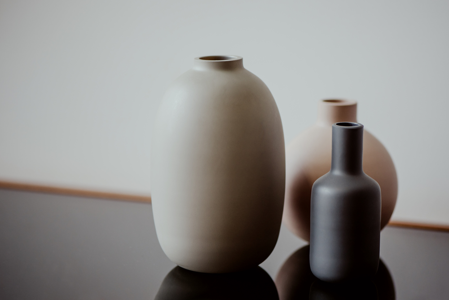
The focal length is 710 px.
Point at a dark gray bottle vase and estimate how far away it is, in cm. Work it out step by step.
Location: (345, 212)
Edge pixels: (342, 280), (348, 122)
Size in the image = √((348 − 342)² + (280 − 122)²) = 158 px
Real size ≈ 14.2 cm
Distance = focal length × real size / size in the image = 710 × 14.2 / 158 = 63.8 cm
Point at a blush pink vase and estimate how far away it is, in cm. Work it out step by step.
Location: (319, 164)
Edge pixels: (282, 217), (370, 133)
Size in the image = √((370 − 282)² + (217 − 133)²) = 122 px
Real size ≈ 12.0 cm
Distance = focal length × real size / size in the image = 710 × 12.0 / 122 = 69.8 cm
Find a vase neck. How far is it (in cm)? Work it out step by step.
Location: (347, 148)
Edge pixels: (346, 173), (348, 122)
Size in the image = √((348 − 346)² + (173 − 122)²) = 51 px
Real size ≈ 4.6 cm
Distance = focal length × real size / size in the image = 710 × 4.6 / 51 = 64.0 cm
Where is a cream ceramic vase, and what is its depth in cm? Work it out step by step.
Location: (217, 167)
Edge pixels: (217, 271), (219, 56)
Size in the image = √((219 − 217)² + (271 − 56)²) = 215 px
Real size ≈ 19.7 cm
Distance = focal length × real size / size in the image = 710 × 19.7 / 215 = 65.1 cm
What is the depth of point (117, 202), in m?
0.92
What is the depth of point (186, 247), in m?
0.67
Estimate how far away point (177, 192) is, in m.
0.65
